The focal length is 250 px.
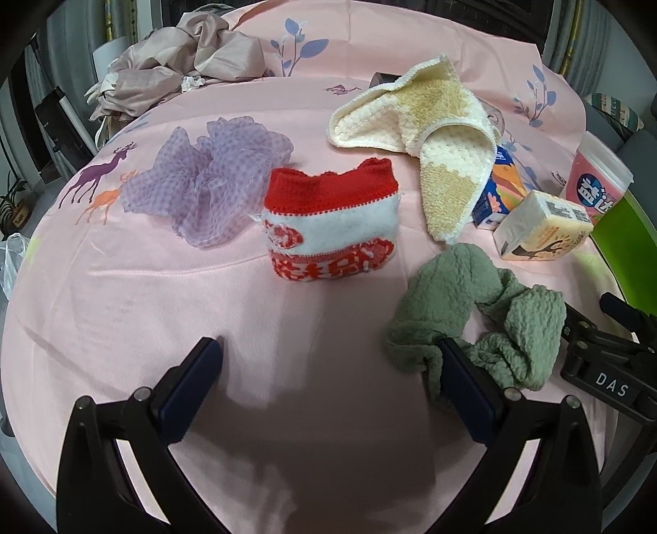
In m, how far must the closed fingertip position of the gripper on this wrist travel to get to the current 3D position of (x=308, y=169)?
0.124

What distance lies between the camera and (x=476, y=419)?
0.063m

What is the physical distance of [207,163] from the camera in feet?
0.449

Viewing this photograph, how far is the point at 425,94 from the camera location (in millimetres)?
138

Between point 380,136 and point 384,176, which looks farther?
point 380,136

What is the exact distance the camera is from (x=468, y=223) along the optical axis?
15.8 centimetres

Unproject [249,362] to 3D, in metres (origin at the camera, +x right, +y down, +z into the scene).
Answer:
(-0.035, 0.041, 0.101)

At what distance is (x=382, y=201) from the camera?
11.4cm

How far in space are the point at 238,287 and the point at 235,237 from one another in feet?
0.115

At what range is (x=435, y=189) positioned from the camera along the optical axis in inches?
5.68

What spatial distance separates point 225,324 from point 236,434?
5.2cm

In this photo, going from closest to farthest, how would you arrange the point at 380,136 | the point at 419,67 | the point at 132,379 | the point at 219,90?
the point at 132,379 < the point at 419,67 < the point at 380,136 < the point at 219,90

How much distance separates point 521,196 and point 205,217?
0.702ft

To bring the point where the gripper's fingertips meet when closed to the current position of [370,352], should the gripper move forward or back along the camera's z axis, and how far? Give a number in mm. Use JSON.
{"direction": "back", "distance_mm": 24}

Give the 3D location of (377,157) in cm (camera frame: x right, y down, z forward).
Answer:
(4.2, -9.5, 19.8)

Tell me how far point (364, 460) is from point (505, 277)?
0.371 ft

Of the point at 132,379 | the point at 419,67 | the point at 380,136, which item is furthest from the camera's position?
the point at 380,136

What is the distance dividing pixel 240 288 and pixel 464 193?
14.2 cm

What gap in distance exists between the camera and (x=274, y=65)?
389 mm

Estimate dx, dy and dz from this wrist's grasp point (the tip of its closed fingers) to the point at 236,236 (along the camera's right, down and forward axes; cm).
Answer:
(-5.5, -5.4, 1.1)

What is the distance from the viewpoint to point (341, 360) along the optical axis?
10.4 cm

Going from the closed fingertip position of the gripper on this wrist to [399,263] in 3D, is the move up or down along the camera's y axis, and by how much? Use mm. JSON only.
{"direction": "up", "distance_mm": 38}

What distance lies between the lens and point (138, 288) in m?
0.116

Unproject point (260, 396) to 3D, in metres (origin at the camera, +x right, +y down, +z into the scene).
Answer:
(-0.029, 0.053, 0.093)

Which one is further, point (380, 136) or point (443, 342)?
point (380, 136)

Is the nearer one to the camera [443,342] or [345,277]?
[443,342]

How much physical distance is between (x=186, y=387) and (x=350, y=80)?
48.3cm
